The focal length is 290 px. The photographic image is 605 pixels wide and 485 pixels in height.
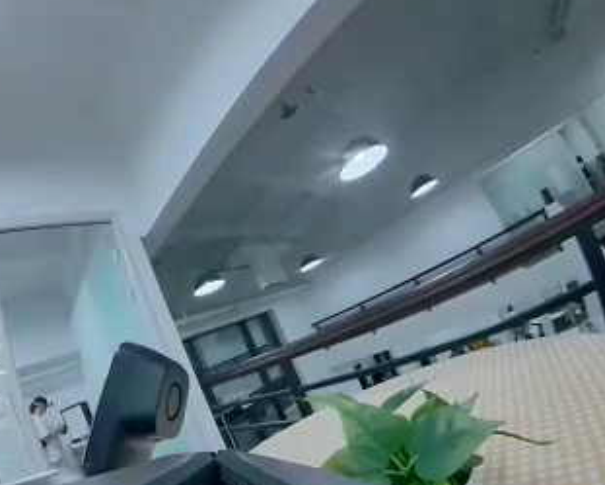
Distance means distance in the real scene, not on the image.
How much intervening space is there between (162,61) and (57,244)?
1507mm

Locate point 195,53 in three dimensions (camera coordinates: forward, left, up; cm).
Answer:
(165.4, 58.0, 119.6)

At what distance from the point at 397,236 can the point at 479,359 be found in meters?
5.91

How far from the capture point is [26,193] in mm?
1484

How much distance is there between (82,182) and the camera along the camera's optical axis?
1.87m

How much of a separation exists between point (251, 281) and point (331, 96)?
3.25 meters

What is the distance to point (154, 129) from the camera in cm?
195.6

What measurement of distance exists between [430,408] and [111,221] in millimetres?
2263

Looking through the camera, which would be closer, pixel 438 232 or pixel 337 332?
pixel 337 332

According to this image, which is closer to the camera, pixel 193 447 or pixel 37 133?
pixel 193 447

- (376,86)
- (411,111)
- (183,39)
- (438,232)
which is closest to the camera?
(183,39)

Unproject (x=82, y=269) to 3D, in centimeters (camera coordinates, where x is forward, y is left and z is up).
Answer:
(180.6, 163.1, -14.2)

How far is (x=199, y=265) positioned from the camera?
4.79 meters

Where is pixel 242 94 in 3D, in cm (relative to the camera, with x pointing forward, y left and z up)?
(142.9, 26.5, 74.6)

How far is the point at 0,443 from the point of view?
2.271 feet

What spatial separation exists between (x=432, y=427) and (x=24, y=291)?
2176mm

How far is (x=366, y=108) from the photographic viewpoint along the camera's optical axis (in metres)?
3.87

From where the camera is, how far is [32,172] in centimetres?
159.0

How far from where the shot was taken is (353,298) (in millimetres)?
6699

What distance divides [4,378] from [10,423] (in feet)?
0.79

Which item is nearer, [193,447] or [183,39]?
[193,447]

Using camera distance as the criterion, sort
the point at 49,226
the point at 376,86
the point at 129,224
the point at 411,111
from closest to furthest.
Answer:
the point at 49,226, the point at 129,224, the point at 376,86, the point at 411,111

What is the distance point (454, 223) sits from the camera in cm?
599.5
